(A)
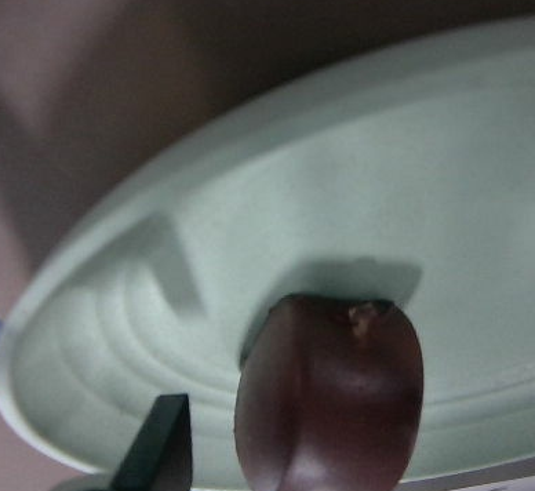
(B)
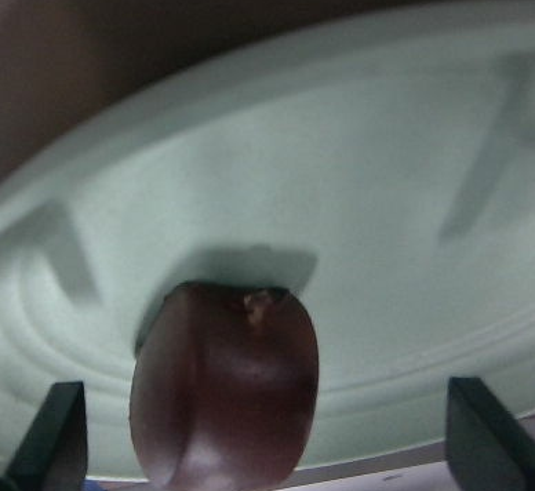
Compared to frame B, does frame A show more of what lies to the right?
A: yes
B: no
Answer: B
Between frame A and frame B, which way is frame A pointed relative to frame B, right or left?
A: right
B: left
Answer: B
